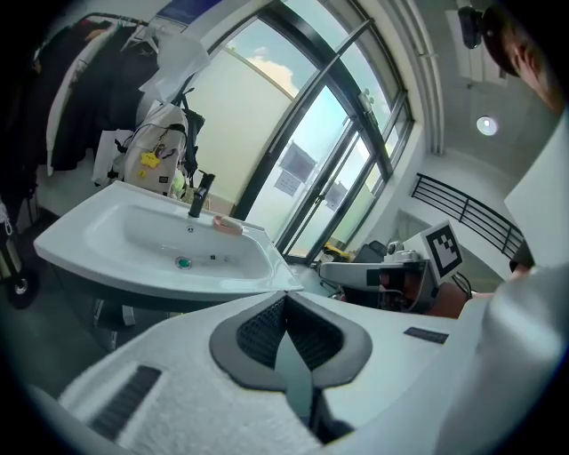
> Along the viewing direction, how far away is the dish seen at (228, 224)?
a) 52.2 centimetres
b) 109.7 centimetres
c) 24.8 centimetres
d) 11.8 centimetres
a) 52.2 centimetres
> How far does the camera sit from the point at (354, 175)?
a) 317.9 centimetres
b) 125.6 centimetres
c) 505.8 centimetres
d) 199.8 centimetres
d) 199.8 centimetres
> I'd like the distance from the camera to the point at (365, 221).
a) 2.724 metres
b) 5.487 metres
a) 2.724 metres
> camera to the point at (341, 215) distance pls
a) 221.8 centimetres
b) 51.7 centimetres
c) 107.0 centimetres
a) 221.8 centimetres
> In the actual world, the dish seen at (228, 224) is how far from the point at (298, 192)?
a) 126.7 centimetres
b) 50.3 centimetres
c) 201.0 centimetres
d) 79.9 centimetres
a) 126.7 centimetres
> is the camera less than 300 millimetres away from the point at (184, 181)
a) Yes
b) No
b) No
